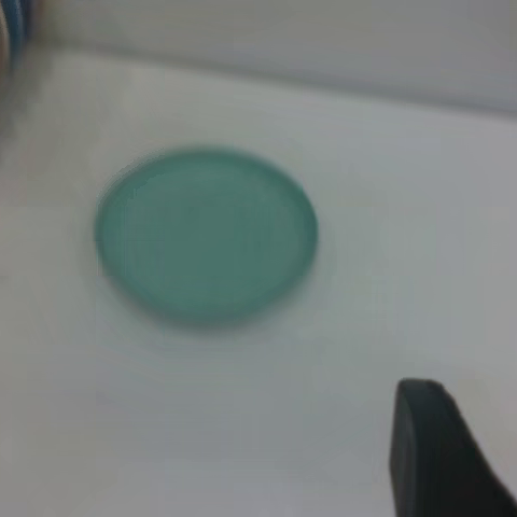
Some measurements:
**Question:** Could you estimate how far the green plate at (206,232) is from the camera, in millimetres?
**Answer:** Estimated at 611 mm.

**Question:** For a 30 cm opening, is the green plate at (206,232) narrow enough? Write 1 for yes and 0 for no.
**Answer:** 1

